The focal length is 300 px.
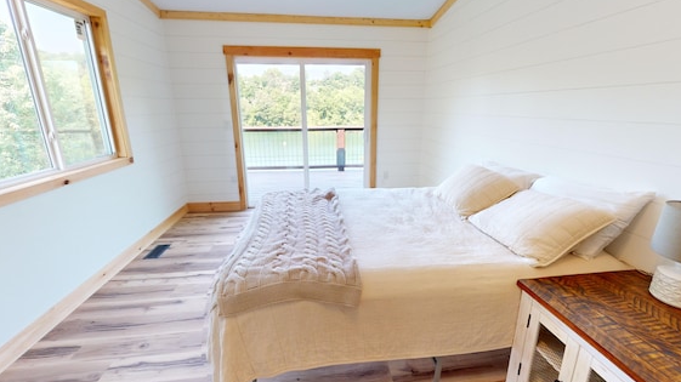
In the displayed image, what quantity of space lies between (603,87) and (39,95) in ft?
11.4

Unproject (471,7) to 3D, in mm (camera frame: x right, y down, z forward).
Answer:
(1263, -1765, 2780)

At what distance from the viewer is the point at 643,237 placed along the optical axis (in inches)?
56.1

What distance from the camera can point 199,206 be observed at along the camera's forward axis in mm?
4002

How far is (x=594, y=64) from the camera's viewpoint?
63.8 inches

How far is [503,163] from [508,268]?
1.37 metres

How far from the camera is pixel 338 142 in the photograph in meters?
5.88

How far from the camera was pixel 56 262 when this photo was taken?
2.02m

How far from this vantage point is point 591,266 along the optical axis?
4.73 feet

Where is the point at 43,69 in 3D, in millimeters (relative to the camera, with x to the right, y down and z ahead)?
(-2024, -831, 2032)

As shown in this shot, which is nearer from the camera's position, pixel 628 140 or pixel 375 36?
pixel 628 140

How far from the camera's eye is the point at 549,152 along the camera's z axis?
199cm

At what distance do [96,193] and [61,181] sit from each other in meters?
0.36

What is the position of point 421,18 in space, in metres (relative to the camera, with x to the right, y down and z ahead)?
(1.02, -2.15, 3.61)

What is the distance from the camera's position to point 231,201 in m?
4.02

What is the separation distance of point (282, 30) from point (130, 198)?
2457 mm

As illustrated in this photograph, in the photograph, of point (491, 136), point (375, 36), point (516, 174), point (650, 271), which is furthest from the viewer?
point (375, 36)

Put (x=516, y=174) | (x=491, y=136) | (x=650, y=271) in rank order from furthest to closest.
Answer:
(x=491, y=136), (x=516, y=174), (x=650, y=271)

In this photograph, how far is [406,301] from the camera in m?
1.31

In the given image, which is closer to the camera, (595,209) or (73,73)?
(595,209)

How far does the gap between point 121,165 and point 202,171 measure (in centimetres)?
123

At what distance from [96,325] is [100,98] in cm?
185

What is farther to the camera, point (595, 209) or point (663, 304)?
point (595, 209)
